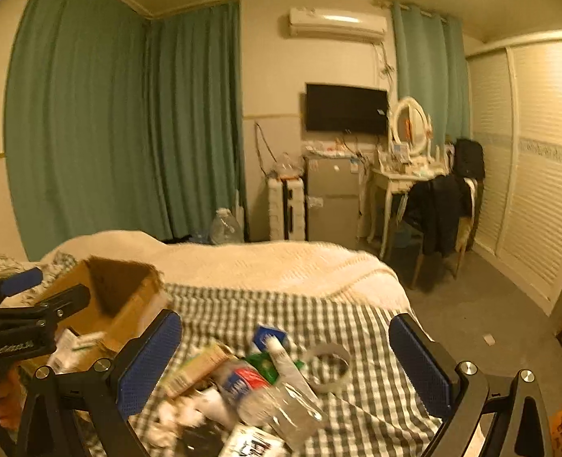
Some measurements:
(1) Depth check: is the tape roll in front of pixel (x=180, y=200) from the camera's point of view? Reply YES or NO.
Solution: YES
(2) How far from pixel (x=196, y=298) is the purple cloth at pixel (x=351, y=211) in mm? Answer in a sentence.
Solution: There isn't a purple cloth in this view.
